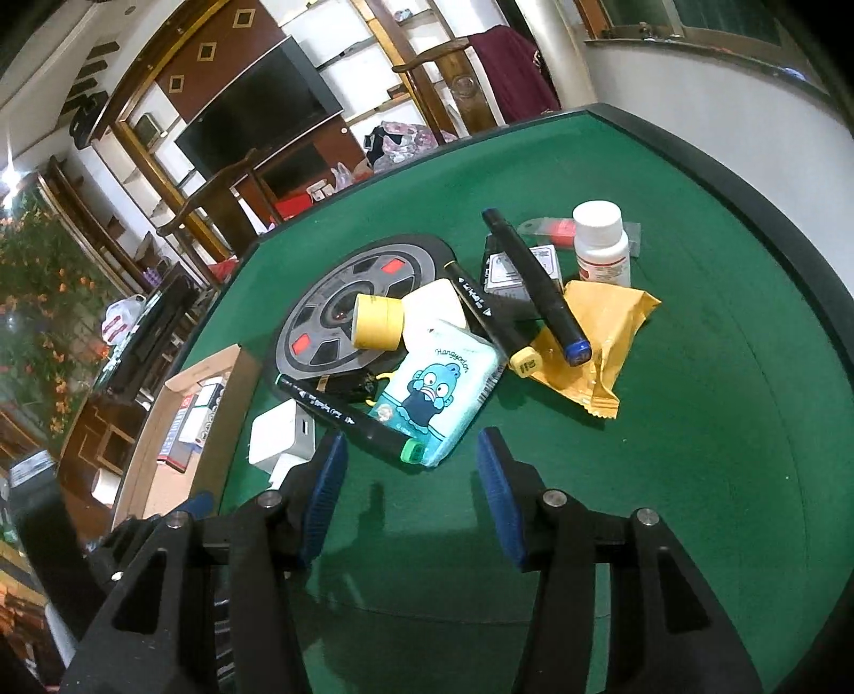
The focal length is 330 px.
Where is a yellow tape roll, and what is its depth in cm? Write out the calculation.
Location: (378, 316)
Opposite edges: (375, 349), (381, 296)
Apparent size = √((381 − 375)² + (349 − 296)²) = 53 px
Actual size ≈ 3.6 cm
Distance = focal length × actual size ÷ apparent size = 330 × 3.6 ÷ 53 = 22.4 cm
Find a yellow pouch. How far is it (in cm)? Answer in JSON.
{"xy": [609, 312], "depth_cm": 14.3}
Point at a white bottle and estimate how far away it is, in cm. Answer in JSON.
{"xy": [600, 235], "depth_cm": 13.6}
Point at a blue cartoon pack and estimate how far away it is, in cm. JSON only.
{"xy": [440, 386], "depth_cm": 17.4}
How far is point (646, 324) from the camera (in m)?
0.157
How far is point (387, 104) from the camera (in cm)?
156.4
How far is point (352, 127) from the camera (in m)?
1.700
